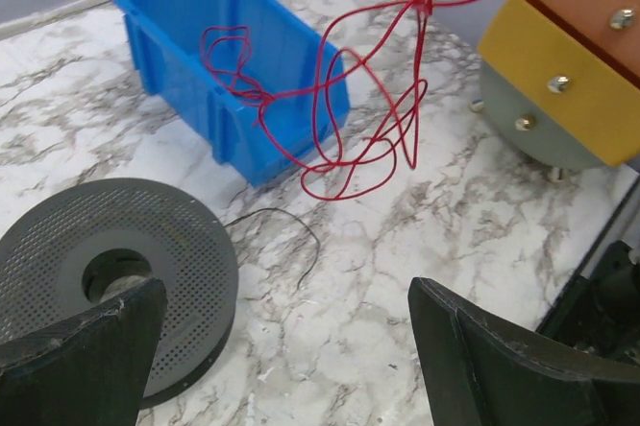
Input: Pretend the robot grabs the blue bin at <241, 144> and brings it to the perforated grey spool at <114, 229>. Does the gripper carry it left or right in the frame?
A: left
B: right
Output: A
Input: If the blue bin at <241, 144> were slid to the perforated grey spool at <114, 229>, which way would it move in the image, down or up?
A: up
B: down
Output: B
Input: Is it true that advancing the gripper 320 millimetres would make its fingertips overshoot the perforated grey spool at <114, 229>?
A: No
B: Yes
Output: B
